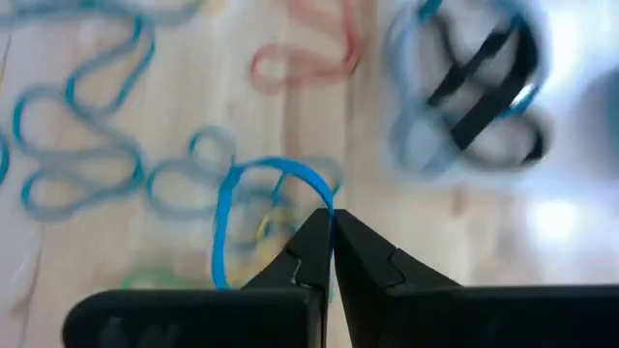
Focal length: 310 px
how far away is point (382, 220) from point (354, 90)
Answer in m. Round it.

Approximately 0.09 m.

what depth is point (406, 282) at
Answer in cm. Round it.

About 6 cm from the camera.

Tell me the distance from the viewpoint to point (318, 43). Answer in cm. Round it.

Estimated at 22 cm.

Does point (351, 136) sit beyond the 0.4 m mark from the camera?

no

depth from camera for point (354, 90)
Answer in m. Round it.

It's roughly 0.22 m from the lens.

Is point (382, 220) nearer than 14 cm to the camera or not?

no

